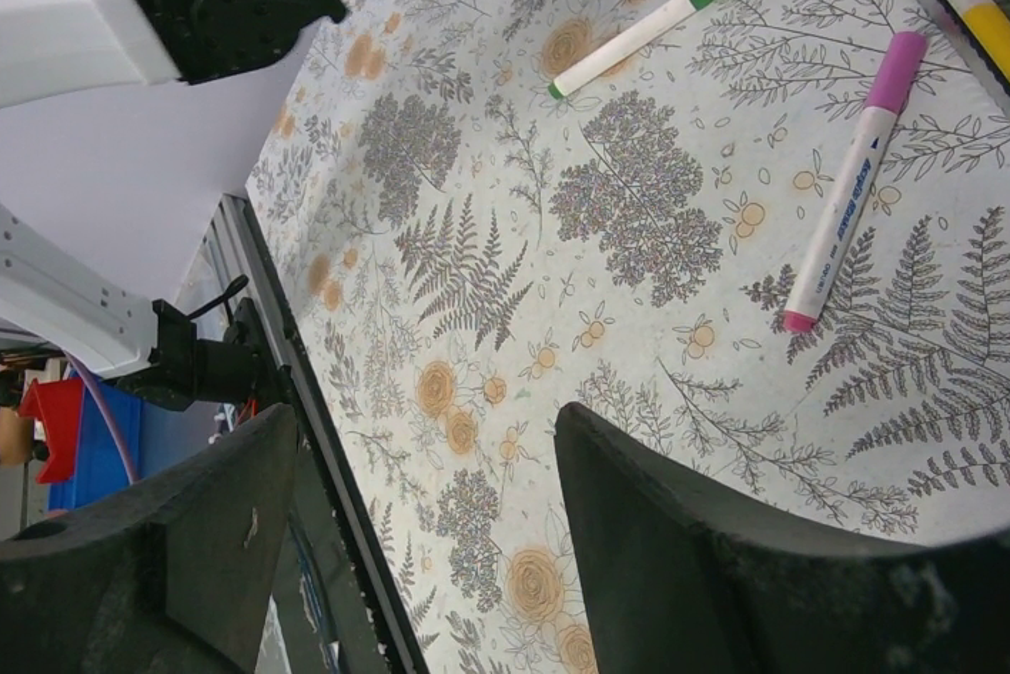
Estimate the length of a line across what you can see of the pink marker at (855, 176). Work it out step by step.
Physical size ≈ 12.5 cm
Endpoints: (794, 331), (912, 32)
Size in pixels = √((912 - 794)² + (331 - 32)²) = 321 px
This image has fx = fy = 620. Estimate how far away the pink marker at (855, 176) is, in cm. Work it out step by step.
Distance = focal length · physical size / size in pixels = 620 · 12.5 / 321 = 24.1 cm
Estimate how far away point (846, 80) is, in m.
0.26
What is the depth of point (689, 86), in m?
0.32
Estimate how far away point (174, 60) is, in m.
0.27
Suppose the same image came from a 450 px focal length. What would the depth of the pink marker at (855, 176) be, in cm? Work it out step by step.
Distance = focal length · physical size / size in pixels = 450 · 12.5 / 321 = 17.5 cm
